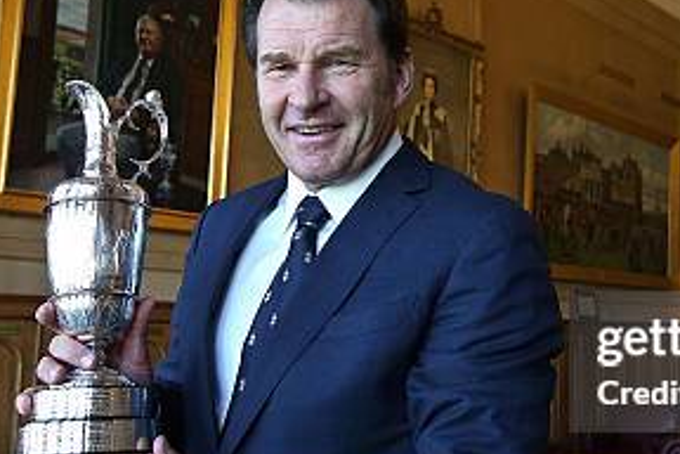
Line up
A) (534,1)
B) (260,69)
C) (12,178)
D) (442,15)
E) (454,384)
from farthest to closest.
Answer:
(534,1), (442,15), (12,178), (260,69), (454,384)

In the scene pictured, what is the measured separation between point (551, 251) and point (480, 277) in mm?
7609

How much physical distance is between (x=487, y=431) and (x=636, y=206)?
9176mm

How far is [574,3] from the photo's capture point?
358 inches

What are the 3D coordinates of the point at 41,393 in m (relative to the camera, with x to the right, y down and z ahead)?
(-0.34, 0.19, 1.06)

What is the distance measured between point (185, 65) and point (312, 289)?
463cm

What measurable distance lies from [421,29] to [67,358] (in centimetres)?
584

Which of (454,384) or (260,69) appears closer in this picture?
(454,384)

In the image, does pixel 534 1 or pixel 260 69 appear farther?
pixel 534 1

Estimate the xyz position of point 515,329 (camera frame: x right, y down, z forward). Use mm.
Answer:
(207, 120, 998)

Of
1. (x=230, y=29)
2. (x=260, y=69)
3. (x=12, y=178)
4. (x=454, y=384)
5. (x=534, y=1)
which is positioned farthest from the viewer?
(x=534, y=1)

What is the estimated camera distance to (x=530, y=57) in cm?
851

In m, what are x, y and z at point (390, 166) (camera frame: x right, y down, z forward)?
(0.07, -0.08, 1.18)

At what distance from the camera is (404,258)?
1.06 m

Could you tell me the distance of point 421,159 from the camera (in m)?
1.22

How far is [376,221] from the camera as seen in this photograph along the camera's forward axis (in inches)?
43.7

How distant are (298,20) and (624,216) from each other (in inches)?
346

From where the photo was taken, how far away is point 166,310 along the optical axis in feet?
17.6

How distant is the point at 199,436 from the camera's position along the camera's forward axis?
3.79ft

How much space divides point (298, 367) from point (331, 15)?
0.46 meters

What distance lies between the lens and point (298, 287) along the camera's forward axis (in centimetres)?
110

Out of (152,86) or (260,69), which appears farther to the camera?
(152,86)

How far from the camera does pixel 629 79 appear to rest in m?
9.78
